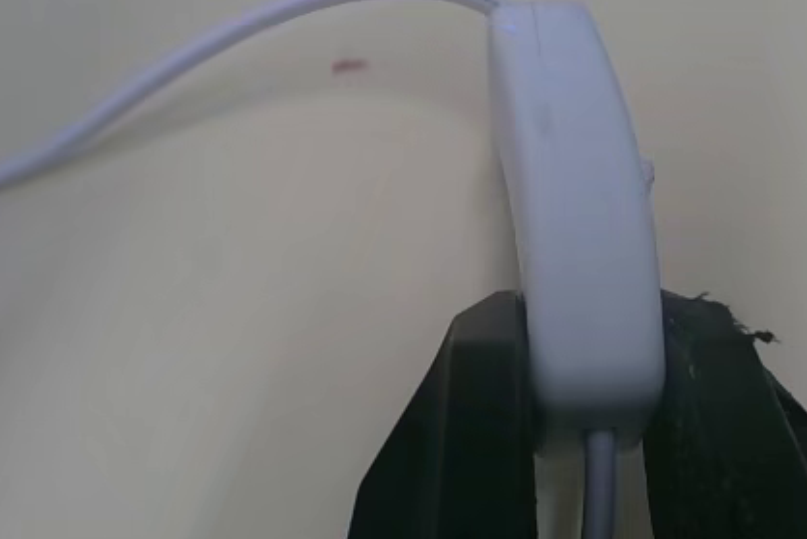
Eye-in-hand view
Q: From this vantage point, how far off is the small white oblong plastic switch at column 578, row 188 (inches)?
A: Depth: 3.2 in.
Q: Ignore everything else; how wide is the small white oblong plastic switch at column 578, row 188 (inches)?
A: It's about 0.6 in across.
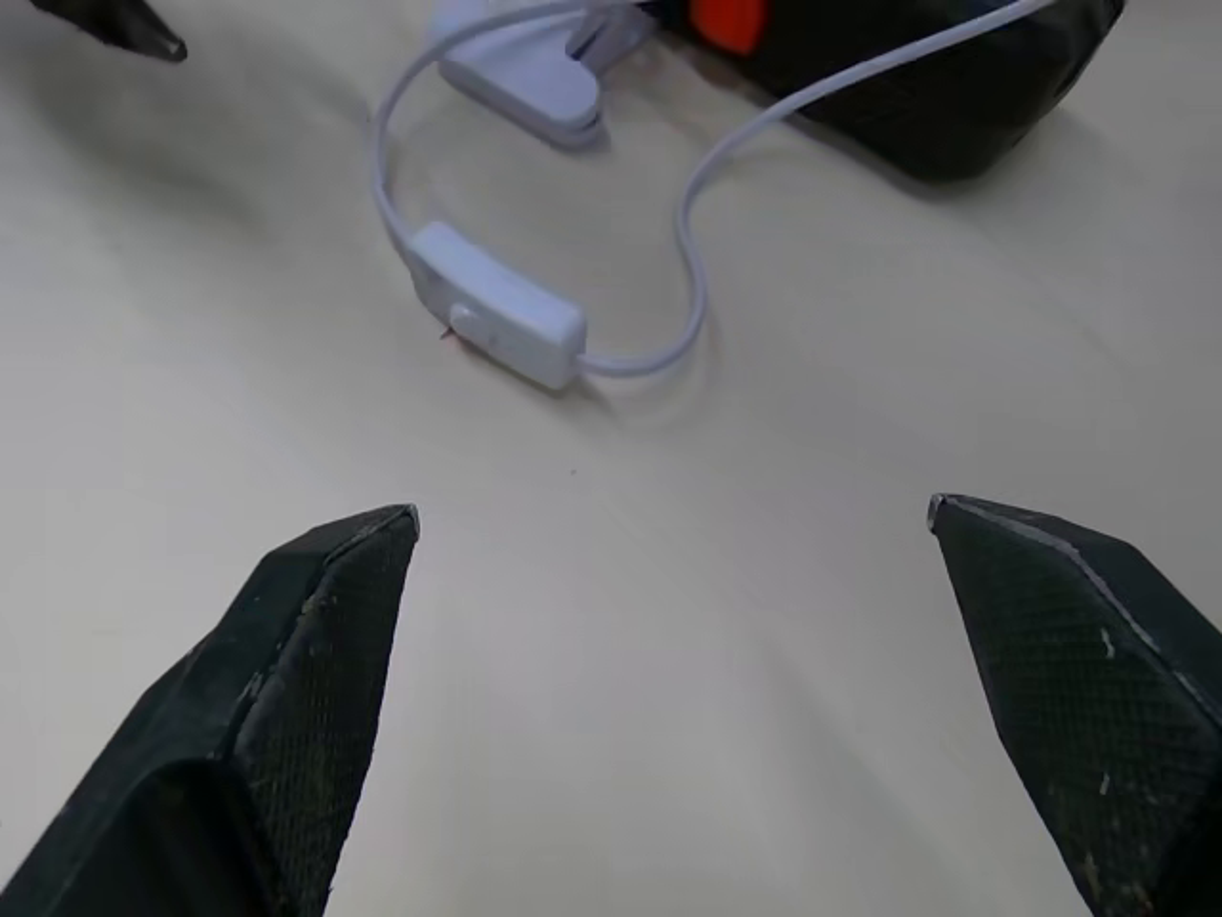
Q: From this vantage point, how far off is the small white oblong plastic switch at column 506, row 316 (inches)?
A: Depth: 8.2 in.
